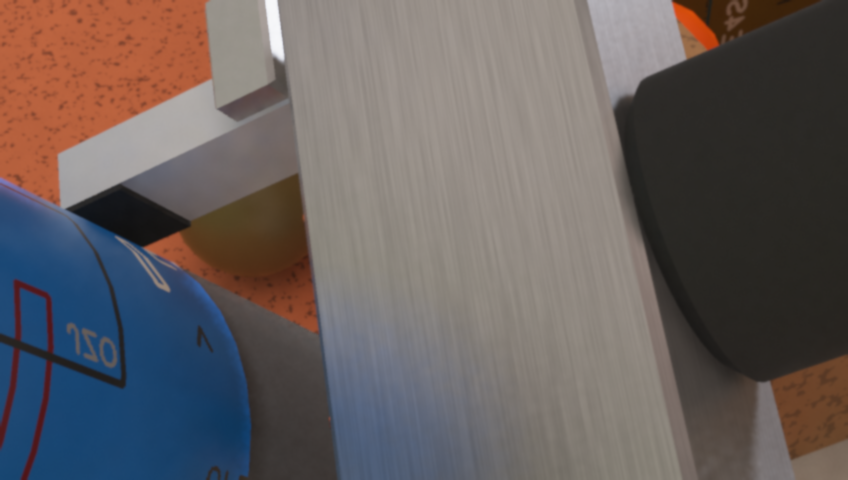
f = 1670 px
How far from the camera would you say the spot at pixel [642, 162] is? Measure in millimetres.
The camera is 225 mm from the spot at pixel [642, 162].
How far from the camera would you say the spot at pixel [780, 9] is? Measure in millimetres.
The camera is 694 mm from the spot at pixel [780, 9].
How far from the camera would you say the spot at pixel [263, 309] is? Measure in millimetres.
The camera is 315 mm from the spot at pixel [263, 309].
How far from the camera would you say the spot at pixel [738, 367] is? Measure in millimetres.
The camera is 230 mm from the spot at pixel [738, 367].
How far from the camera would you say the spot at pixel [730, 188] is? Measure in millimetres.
The camera is 218 mm from the spot at pixel [730, 188].
